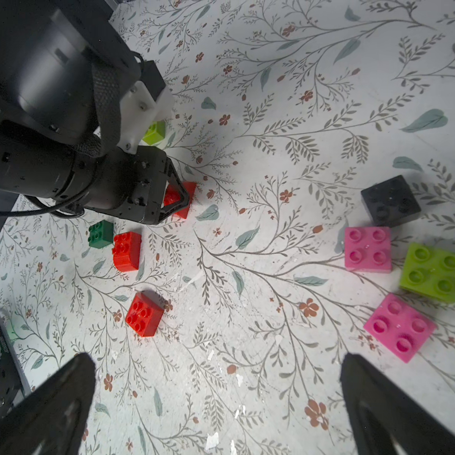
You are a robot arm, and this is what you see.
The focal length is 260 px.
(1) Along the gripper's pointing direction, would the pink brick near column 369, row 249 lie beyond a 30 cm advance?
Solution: No.
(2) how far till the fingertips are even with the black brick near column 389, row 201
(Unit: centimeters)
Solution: 12.7 cm.
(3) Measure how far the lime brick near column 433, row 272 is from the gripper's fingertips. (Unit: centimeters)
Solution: 17.0 cm.
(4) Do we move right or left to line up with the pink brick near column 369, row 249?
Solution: Right.
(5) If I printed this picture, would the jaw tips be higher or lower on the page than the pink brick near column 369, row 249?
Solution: Lower.
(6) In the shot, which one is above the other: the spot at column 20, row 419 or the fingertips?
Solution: The fingertips.
